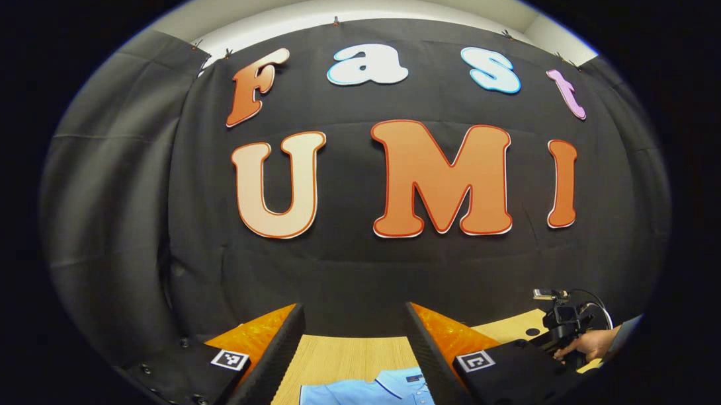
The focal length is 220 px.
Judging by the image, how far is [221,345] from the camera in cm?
6.5

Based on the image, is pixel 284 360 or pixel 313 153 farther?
pixel 313 153

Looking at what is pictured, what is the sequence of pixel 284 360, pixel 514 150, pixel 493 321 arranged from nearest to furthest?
pixel 284 360
pixel 514 150
pixel 493 321

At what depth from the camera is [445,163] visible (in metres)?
0.464

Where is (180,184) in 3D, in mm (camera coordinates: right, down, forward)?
(-601, -87, 516)

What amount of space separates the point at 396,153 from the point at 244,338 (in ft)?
1.548

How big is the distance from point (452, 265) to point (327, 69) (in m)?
0.752

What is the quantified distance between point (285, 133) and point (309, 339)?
2.284ft

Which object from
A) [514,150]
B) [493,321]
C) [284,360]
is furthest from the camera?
[493,321]

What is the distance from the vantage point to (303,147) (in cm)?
50.6

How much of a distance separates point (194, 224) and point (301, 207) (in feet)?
1.308

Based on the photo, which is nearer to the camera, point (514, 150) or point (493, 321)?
point (514, 150)

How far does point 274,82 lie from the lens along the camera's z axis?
0.573 m

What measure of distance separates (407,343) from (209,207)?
0.786 meters

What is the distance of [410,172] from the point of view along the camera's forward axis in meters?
0.472

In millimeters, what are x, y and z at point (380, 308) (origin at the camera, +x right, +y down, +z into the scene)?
(56, 331, 513)

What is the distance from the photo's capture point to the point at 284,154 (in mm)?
524

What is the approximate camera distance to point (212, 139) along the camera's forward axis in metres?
0.590

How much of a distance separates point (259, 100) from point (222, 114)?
178 mm

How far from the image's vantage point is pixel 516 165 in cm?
44.1

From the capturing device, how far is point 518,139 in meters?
0.440

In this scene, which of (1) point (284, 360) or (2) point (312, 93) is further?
(2) point (312, 93)

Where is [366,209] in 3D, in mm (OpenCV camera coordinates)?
(13, 17, 490)
